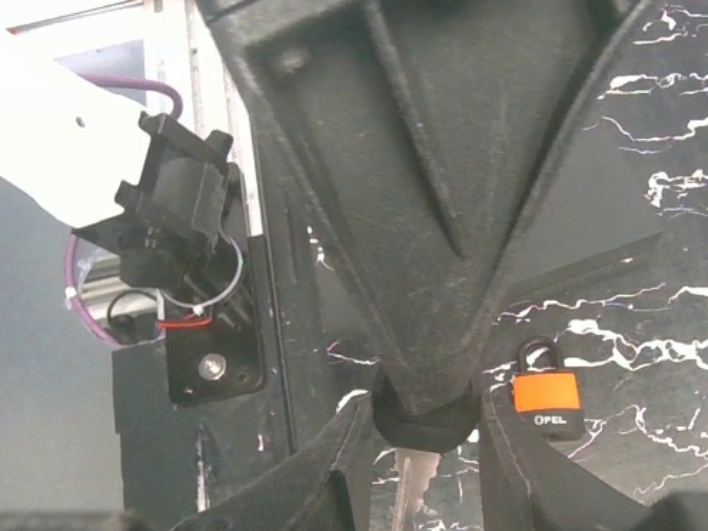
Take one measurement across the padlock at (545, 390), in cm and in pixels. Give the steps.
Physical size ~ 4.3 cm
Endpoints: (514, 396), (577, 384)
Apparent size = sqrt((577 - 514)**2 + (396 - 384)**2) = 64 px
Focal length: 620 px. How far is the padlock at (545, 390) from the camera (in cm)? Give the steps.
Distance from the camera = focal length * physical size / apparent size = 620 * 4.3 / 64 = 41.7 cm
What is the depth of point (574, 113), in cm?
11.1
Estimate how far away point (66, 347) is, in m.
0.47
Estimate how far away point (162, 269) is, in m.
0.38
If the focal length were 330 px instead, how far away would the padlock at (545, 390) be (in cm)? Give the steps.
Distance from the camera = focal length * physical size / apparent size = 330 * 4.3 / 64 = 22.2 cm
